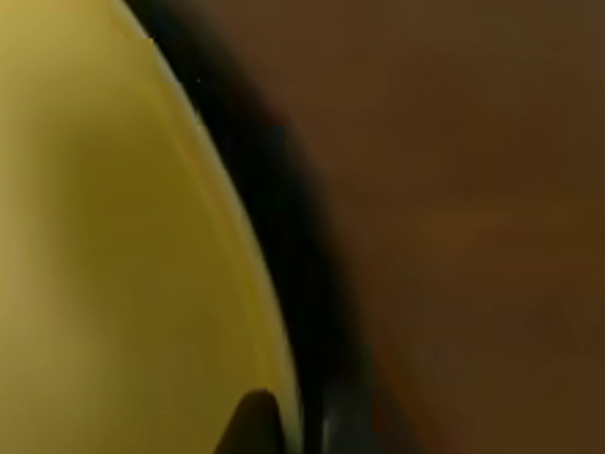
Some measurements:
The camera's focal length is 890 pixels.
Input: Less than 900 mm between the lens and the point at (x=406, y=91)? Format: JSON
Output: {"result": true}
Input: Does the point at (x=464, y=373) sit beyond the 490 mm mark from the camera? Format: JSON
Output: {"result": false}
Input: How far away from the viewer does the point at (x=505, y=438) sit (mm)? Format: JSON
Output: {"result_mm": 347}
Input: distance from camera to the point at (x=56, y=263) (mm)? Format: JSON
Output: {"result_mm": 116}
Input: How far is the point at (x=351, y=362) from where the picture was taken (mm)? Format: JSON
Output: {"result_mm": 332}
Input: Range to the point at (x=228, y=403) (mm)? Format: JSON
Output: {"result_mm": 109}
